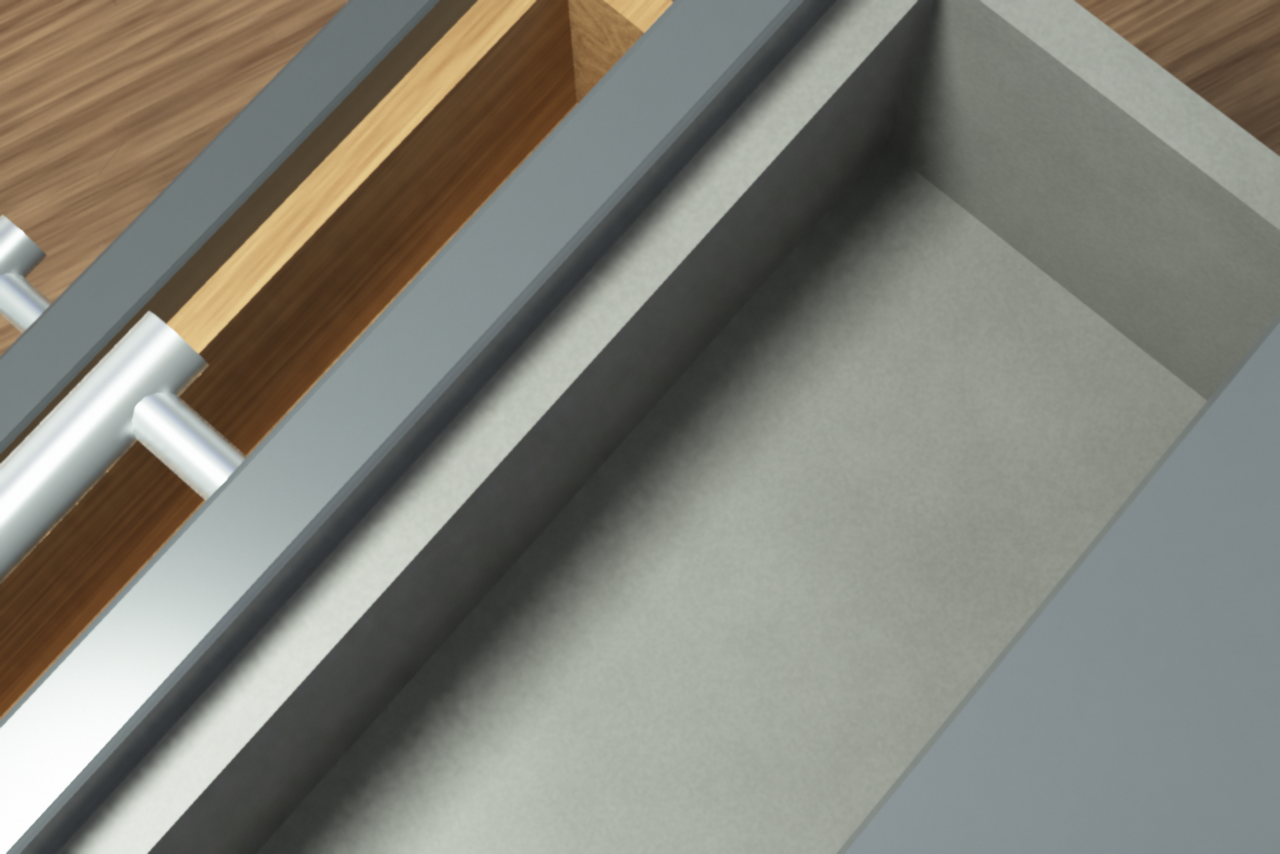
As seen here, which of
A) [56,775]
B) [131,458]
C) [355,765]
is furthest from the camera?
[131,458]

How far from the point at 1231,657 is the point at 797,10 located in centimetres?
9.3

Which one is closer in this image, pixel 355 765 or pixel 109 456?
pixel 109 456

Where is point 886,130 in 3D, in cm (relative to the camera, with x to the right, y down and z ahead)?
(3.9, -4.7, 29.2)

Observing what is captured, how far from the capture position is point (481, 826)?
0.908 ft

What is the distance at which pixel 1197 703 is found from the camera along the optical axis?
196 millimetres

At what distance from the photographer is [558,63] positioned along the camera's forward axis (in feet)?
1.223

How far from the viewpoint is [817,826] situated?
277 millimetres

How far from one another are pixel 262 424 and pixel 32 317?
5.1cm

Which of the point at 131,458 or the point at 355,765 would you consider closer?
the point at 355,765

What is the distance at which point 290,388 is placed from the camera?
375 millimetres

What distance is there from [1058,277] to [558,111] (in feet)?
0.447

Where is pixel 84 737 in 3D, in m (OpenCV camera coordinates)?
(-0.062, 0.035, 0.207)

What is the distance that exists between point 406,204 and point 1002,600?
142mm

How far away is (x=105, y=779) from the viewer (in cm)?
21.3

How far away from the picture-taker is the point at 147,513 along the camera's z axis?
1.173 ft

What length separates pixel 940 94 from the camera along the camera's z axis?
0.273m

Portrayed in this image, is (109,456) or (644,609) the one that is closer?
(109,456)

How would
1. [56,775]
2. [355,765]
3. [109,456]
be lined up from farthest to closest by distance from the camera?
[355,765] → [109,456] → [56,775]

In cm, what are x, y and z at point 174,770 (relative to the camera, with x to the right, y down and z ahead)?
(-5.5, 4.1, 22.0)

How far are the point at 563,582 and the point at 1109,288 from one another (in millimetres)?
95

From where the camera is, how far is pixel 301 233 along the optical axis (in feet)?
1.079

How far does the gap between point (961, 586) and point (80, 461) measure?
0.131 m
